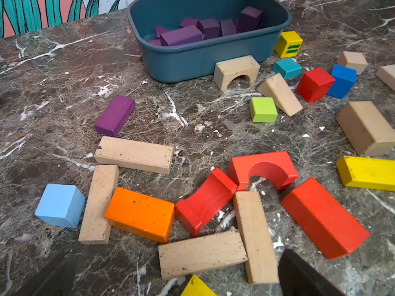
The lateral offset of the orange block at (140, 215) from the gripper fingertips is 0.03 m left.
